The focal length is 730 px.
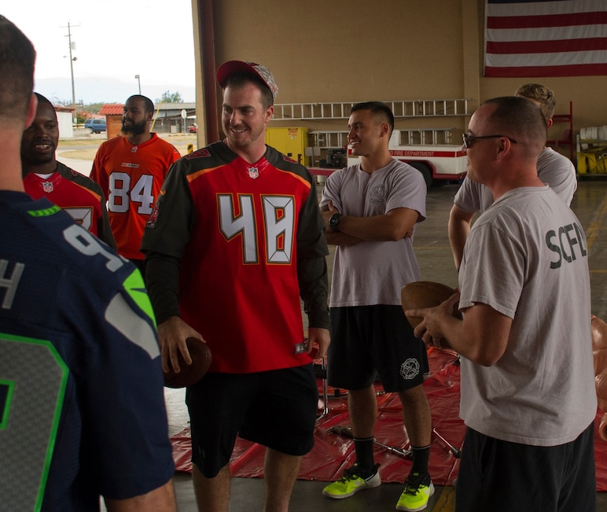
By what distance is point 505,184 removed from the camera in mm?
2469

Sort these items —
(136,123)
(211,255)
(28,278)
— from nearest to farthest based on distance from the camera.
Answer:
(28,278) < (211,255) < (136,123)

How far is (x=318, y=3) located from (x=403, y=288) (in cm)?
2173

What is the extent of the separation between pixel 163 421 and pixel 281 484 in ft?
7.18

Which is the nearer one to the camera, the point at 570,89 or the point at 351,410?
the point at 351,410

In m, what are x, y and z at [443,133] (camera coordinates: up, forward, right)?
(3.75, 22.38, 4.29)

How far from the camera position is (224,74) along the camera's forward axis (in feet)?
10.9

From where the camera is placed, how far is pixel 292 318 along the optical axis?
3249 millimetres

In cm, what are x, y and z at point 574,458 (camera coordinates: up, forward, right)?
(-69, 249, 92)

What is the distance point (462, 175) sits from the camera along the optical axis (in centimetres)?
1972

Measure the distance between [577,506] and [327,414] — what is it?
9.81 feet

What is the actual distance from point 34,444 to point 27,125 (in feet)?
1.82

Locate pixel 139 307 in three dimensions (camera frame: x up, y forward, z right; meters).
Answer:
(-0.09, 1.26, -0.28)

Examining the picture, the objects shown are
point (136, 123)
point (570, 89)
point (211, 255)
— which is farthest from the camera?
point (570, 89)

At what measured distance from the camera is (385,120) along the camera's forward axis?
4.24 m

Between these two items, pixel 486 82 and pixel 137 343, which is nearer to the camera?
pixel 137 343

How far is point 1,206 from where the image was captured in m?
1.18

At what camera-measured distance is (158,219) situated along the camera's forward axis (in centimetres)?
307

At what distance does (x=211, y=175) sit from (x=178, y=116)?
30431mm

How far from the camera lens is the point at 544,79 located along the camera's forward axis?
21.6 metres

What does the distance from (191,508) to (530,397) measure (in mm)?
2360

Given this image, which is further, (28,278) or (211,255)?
(211,255)

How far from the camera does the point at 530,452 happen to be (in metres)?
2.37
